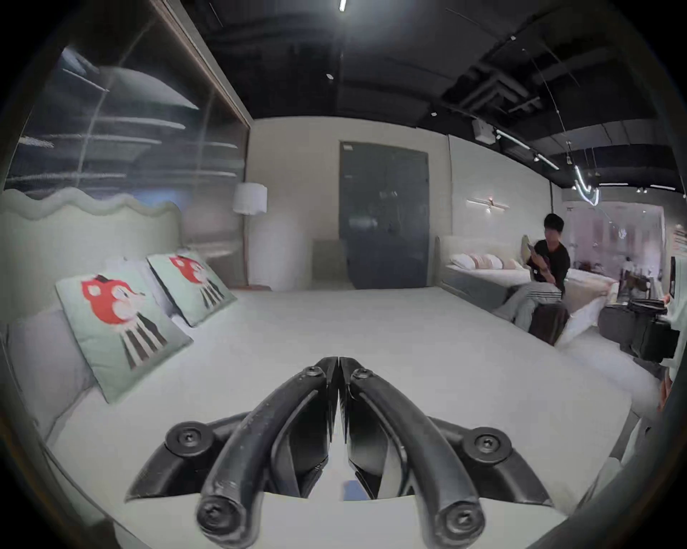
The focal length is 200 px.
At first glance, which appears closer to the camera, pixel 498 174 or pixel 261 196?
pixel 261 196

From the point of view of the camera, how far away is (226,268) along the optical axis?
215.6 centimetres

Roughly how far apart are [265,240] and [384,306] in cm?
219.9

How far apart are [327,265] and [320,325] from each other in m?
1.319

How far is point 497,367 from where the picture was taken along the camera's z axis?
47.4 centimetres

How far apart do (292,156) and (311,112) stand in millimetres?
841

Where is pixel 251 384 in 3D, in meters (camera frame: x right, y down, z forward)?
(-0.243, 0.290, 0.446)

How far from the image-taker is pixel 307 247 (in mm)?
2836

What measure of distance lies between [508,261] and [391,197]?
2.294 meters

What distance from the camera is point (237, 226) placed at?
2445 millimetres

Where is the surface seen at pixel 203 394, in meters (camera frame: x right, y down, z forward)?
(-0.354, 0.303, 0.373)

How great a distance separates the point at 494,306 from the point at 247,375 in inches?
89.65

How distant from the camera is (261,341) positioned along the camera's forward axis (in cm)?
67.4

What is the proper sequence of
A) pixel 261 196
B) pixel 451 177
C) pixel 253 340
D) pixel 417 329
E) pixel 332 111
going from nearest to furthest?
pixel 253 340 < pixel 417 329 < pixel 261 196 < pixel 332 111 < pixel 451 177

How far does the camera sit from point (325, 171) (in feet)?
8.812

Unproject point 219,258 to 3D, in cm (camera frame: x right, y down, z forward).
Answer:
(-138.4, -17.2, 198.5)

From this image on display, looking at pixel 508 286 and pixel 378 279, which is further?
pixel 378 279

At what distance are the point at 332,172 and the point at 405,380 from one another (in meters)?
2.846

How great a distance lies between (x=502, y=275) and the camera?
80.38 inches

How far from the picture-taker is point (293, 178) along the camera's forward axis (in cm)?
264.4

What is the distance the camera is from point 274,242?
8.992 feet

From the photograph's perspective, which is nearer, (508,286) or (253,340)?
(253,340)

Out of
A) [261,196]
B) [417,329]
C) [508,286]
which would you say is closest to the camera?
[417,329]
